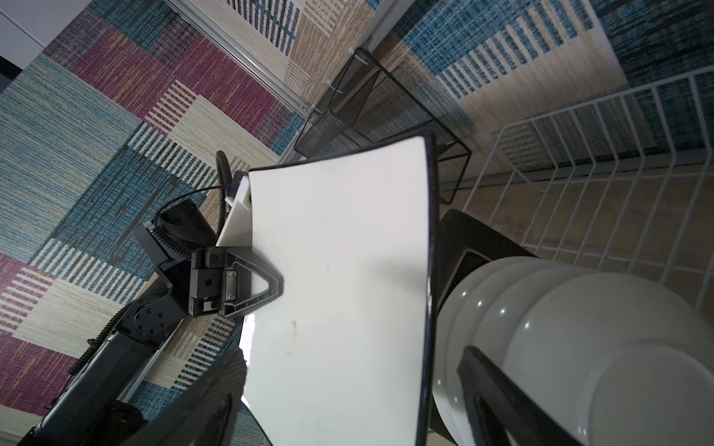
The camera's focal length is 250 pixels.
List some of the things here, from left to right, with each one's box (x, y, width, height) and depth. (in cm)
1. white round plate: [432, 257, 99, 189], 24.6 cm
2. white round plate: [446, 258, 117, 188], 22.9 cm
3. white round plate: [471, 265, 126, 101], 20.6 cm
4. white round plate: [502, 273, 212, 173], 16.8 cm

